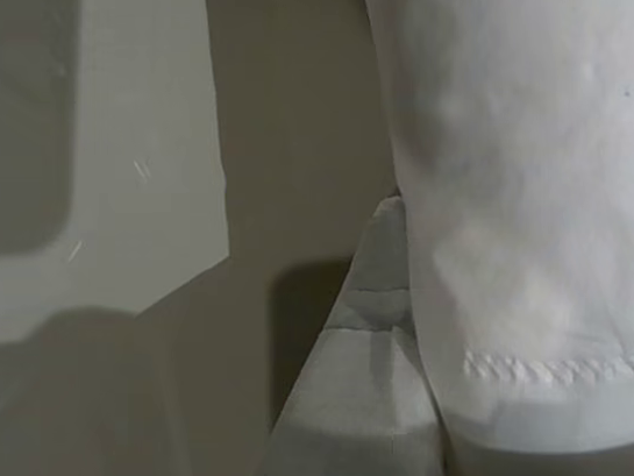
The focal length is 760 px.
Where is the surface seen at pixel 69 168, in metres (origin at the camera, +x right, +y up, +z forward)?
(-0.088, 0.026, 0.301)

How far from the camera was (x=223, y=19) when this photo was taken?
0.924ft

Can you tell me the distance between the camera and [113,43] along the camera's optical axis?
0.288 metres

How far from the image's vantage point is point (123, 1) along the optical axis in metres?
0.285

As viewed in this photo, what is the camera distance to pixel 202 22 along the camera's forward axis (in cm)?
28.6

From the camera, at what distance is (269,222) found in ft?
0.804

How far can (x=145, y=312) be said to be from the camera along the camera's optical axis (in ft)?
1.033

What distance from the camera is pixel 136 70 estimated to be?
0.290m

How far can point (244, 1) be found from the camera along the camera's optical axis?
0.908 feet

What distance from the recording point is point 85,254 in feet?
1.019

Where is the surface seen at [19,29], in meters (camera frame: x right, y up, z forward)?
(-0.100, 0.072, 0.286)
